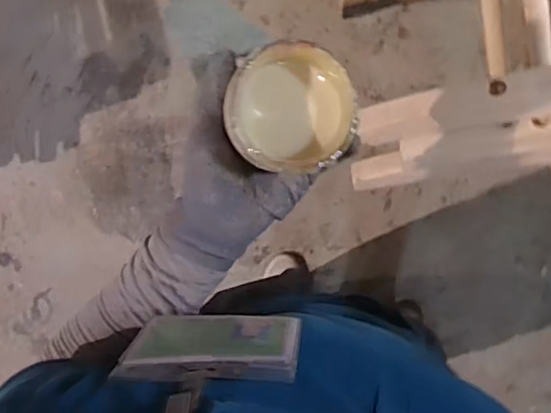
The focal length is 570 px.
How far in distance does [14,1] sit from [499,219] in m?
1.46

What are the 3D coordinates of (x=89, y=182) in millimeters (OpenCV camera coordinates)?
(-522, -68, 1607)

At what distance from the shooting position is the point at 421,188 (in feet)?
4.87

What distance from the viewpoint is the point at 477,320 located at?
57.65 inches

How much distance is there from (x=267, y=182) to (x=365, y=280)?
44.40 inches

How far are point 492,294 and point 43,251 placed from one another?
1247mm

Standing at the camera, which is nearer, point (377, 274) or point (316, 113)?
point (316, 113)

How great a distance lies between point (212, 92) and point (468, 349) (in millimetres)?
1291

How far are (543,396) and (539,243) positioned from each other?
381 millimetres

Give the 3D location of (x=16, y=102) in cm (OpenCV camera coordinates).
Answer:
(-73.1, -29.5, 162.0)

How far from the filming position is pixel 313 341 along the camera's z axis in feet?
1.24

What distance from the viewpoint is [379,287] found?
1498 mm

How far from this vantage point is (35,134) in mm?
1616

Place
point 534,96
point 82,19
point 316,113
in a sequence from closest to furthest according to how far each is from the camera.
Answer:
point 316,113
point 534,96
point 82,19

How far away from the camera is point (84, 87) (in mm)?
1612

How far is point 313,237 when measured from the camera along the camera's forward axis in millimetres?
1508

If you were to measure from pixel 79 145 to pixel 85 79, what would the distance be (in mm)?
188

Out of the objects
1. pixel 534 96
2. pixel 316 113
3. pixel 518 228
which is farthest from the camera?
pixel 518 228

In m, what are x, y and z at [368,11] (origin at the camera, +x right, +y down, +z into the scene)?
(0.238, -0.501, 1.468)

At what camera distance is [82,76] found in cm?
161.6

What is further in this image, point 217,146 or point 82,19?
point 82,19

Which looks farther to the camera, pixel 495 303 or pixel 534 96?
pixel 495 303

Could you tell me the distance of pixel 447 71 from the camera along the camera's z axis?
1.53 meters
